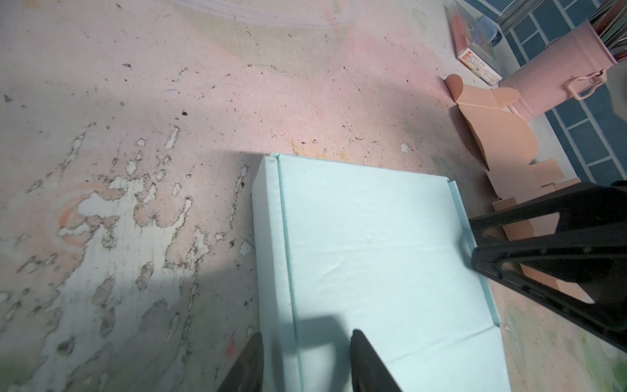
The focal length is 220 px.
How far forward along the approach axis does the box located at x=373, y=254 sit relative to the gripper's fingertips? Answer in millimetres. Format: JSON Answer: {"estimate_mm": 36}
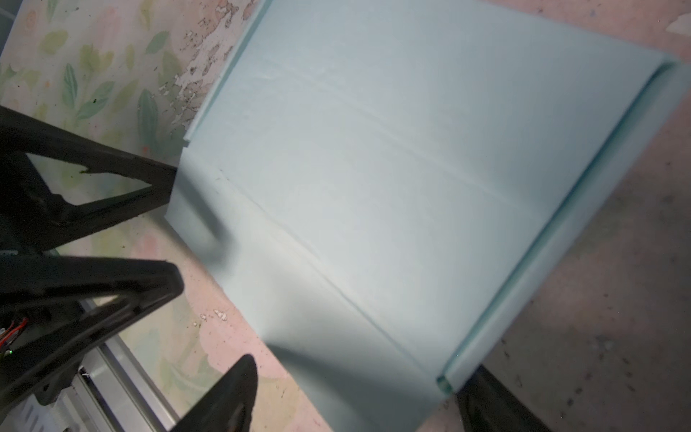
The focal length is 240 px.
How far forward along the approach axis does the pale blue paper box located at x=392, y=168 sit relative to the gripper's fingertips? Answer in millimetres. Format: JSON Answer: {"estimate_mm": 23}
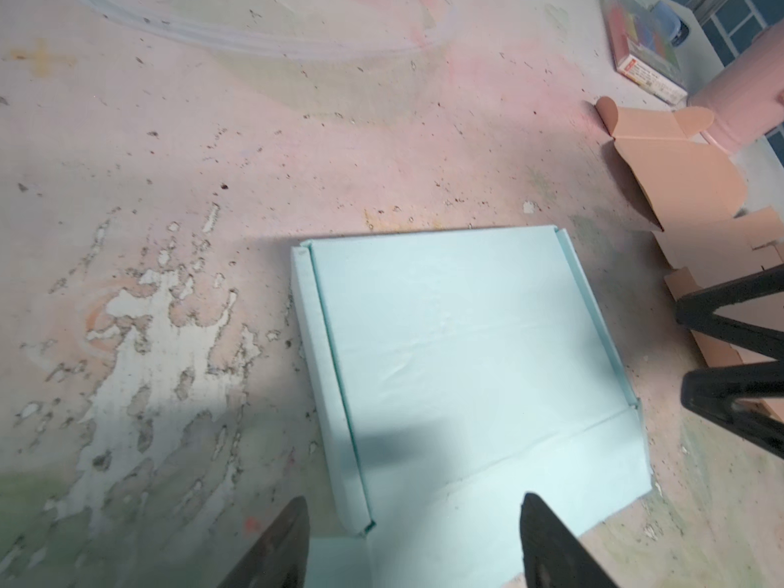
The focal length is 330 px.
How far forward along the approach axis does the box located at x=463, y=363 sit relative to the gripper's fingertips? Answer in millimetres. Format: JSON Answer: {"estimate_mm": 60}
